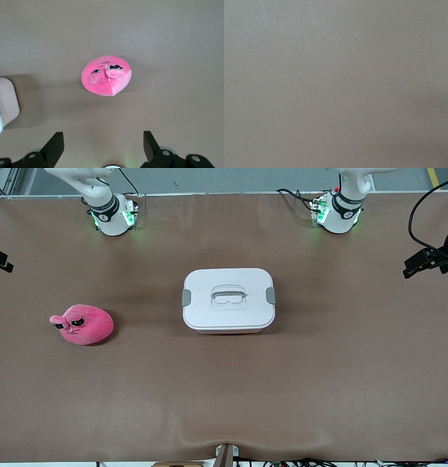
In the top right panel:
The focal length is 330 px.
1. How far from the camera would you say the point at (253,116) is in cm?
61.4
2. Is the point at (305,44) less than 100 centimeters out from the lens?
Yes.
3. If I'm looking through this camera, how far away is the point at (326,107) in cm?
59.9
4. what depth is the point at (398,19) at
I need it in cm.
57.1
